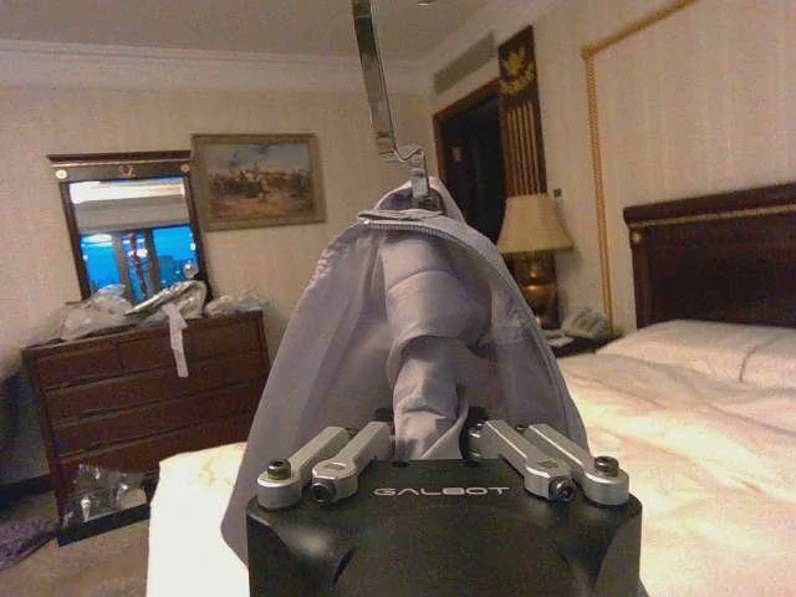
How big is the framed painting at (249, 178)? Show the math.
Actual size: about 84.2 cm
Edges: (195, 183), (320, 173)
Apparent size = sqrt((320 - 195)^2 + (183 - 173)^2) = 125 px
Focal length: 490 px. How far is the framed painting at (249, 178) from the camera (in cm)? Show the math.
Distance = focal length * actual size / apparent size = 490 * 84.2 / 125 = 330.1 cm
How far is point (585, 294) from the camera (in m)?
2.711
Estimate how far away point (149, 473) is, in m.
2.663
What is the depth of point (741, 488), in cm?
92.0
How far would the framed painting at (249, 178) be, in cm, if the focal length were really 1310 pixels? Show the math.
Distance = focal length * actual size / apparent size = 1310 * 84.2 / 125 = 882.4 cm
